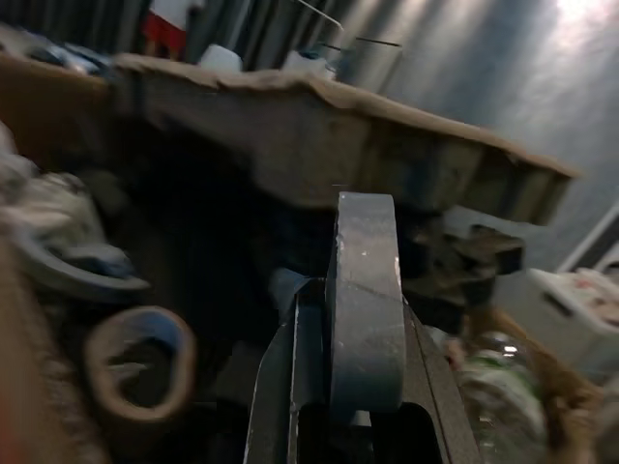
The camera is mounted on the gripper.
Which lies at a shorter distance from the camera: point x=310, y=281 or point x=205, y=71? Point x=310, y=281.
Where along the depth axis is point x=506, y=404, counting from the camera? About 24.0 cm.
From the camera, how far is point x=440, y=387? Depth: 6.8 cm.
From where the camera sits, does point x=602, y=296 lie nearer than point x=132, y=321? nope
